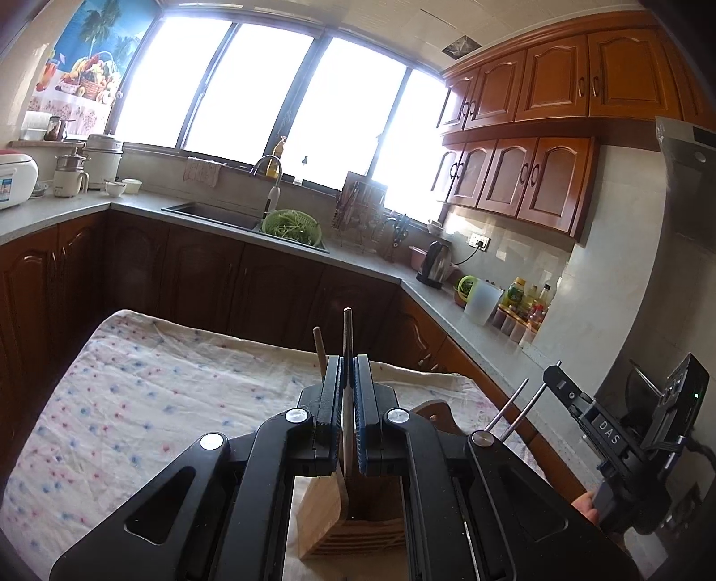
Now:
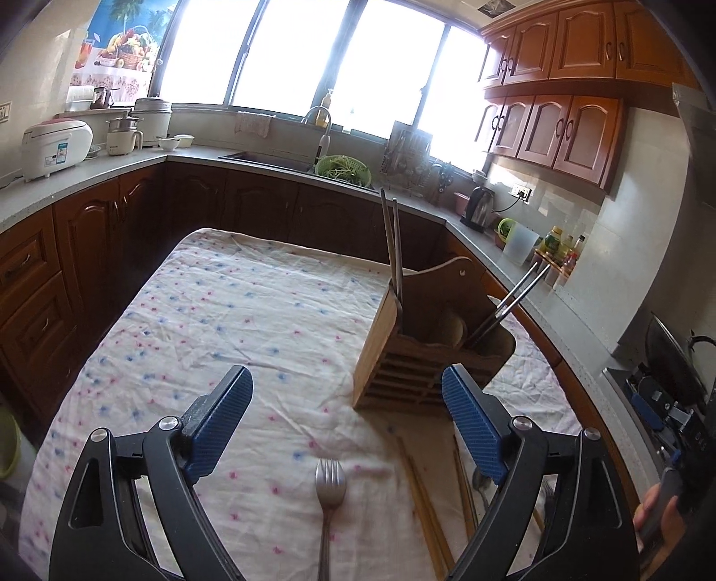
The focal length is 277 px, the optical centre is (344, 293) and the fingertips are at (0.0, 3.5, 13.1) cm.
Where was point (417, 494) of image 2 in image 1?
out of view
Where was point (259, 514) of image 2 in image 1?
out of view
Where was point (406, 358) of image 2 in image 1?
[357, 534]
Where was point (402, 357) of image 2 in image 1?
[351, 534]
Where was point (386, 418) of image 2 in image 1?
[339, 567]
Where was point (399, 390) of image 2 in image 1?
[353, 549]
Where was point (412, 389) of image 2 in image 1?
[369, 547]
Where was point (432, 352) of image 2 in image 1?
[390, 527]
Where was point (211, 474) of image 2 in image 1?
out of view
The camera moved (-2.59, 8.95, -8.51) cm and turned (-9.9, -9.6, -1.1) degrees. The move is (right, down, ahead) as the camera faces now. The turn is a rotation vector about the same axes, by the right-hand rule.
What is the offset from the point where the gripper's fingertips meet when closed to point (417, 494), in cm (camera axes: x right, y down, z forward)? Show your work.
Match in image 1: out of view, so can't triangulate
Depth: about 21.7 cm
Right of the camera: about 7.3 cm
Down from the camera: about 20.2 cm
From the fingertips = (right, down, depth) - fingertips = (7.3, 20.2, 21.7) - (0.0, 3.5, 13.1) = (7.3, 16.7, 8.6) cm
If I closed now, would that point be between the fingertips? no
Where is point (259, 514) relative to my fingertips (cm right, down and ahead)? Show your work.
Match in image 1: out of view, so can't triangulate
Depth: about 16.7 cm
Right of the camera: about -7.1 cm
Down from the camera: about 18.5 cm
From the fingertips = (right, down, depth) - fingertips = (-7.1, 18.5, 16.7) - (0.0, 3.5, 13.1) = (-7.1, 15.0, 3.6) cm
If I closed now, would that point be between the fingertips? no
